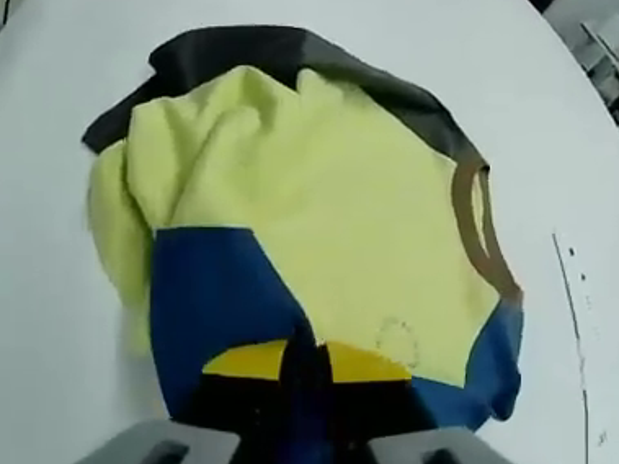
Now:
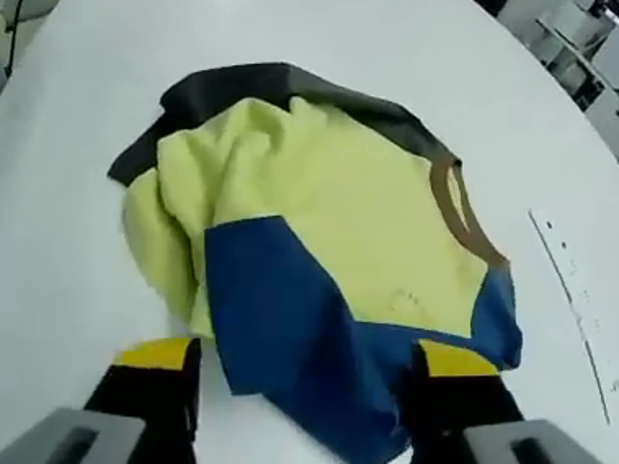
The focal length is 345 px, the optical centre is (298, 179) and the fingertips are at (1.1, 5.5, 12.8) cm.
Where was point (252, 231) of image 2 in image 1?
[208, 241]
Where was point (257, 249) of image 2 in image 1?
[212, 261]
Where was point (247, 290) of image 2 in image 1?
[194, 310]
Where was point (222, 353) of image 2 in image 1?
[160, 375]
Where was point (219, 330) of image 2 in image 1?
[158, 352]
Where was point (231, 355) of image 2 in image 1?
[169, 379]
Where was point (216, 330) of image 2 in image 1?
[154, 351]
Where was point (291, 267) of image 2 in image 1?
[251, 286]
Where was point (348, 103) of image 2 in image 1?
[371, 84]
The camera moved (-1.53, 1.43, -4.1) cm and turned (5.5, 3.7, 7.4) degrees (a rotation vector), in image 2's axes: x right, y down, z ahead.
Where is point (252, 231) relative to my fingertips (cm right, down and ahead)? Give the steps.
Match in image 1: (208, 241)
Lens distortion: small
With the camera's turn undone = (208, 241) rotated by (-5.5, -3.7, -7.4) degrees = (193, 290)
Parallax in x = 193 - 252 = -59 px
Pixels from centre = 193 - 298 = -105 px
Depth = (focal length * move right - pixels from centre * move ahead) / parallax = (345 * (-1.53) - (-105) * (-4.1)) / (-59) = (-527.85 - 430.5) / (-59) = -958.35 / (-59) = 16.2 cm
Right of the camera = (x - centre x) * depth / focal length = (252 - 298) * 16.2 / 345 = -2.2 cm
Down from the camera = (y - centre y) * depth / focal length = (231 - 179) * 16.2 / 345 = 2.4 cm
Offset = (right, down, depth) - fingertips = (-2.2, 2.4, 16.2) - (1.1, 5.5, 12.8) = (-3.3, -3.1, 3.4) cm
Would the fingertips close on that exact spot? no
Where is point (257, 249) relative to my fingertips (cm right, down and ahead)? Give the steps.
Match in image 1: (212, 261)
Lens distortion: small
With the camera's turn undone = (212, 261) rotated by (-5.5, -3.7, -7.4) degrees = (199, 311)
Parallax in y = 311 - 249 = 62 px
Pixels from centre = 311 - 179 = 132 px
Depth = (focal length * move down - pixels from centre * move ahead) / parallax = (345 * 1.43 - 132 * (-4.1)) / 62 = (493.35 - (-541.2)) / 62 = 1034.55 / 62 = 16.7 cm
Right of the camera = (x - centre x) * depth / focal length = (257 - 298) * 16.7 / 345 = -2.0 cm
Down from the camera = (y - centre y) * depth / focal length = (249 - 179) * 16.7 / 345 = 3.4 cm
Offset = (right, down, depth) - fingertips = (-2.0, 3.4, 16.7) - (1.1, 5.5, 12.8) = (-3.1, -2.1, 3.9) cm
Would the fingertips close on that exact spot? no
